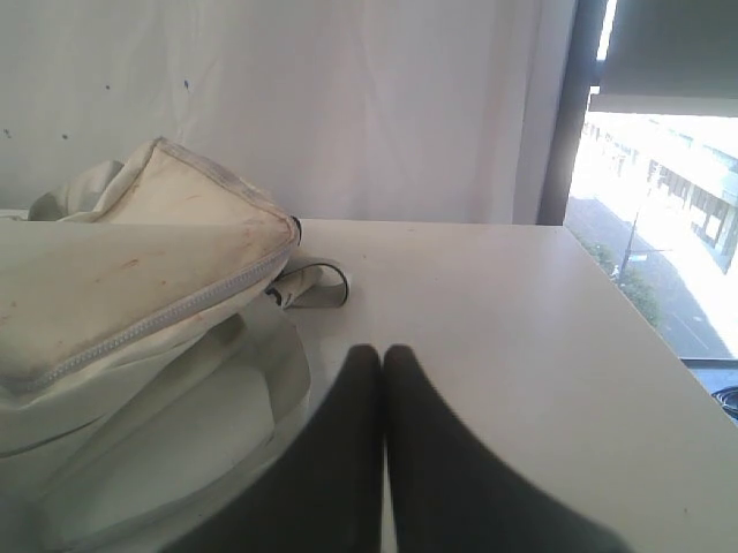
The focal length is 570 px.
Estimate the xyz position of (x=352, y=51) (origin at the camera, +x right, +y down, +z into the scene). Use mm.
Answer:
(-19, -241, 688)

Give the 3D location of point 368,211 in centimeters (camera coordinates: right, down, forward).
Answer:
(0.1, -5.5, 78.7)

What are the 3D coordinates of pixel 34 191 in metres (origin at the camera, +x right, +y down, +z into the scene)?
(-0.439, -0.078, 0.755)

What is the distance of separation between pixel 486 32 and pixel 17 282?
0.555 meters

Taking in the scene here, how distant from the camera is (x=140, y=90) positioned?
70.0 cm

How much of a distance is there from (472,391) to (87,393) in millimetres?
275

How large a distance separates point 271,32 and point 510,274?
398 millimetres

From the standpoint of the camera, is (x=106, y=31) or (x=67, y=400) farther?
(x=106, y=31)

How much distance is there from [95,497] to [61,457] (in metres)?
0.032

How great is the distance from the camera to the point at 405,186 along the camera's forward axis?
770 millimetres

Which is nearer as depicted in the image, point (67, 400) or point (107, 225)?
point (67, 400)

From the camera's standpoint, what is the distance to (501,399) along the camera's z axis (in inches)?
17.51

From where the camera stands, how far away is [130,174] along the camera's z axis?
1.837 feet

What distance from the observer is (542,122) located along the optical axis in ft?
2.424

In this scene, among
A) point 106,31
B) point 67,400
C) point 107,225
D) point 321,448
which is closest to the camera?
point 321,448

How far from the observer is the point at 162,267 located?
16.88 inches

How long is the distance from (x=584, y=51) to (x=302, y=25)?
34.4cm

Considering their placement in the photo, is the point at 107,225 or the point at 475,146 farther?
the point at 475,146

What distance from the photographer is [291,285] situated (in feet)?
1.820

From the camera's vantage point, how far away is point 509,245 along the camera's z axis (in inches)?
28.84

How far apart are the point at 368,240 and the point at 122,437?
1.318ft

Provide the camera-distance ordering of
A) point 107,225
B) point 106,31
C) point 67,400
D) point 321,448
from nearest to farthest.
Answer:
point 321,448
point 67,400
point 107,225
point 106,31

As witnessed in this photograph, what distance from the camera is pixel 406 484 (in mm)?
71
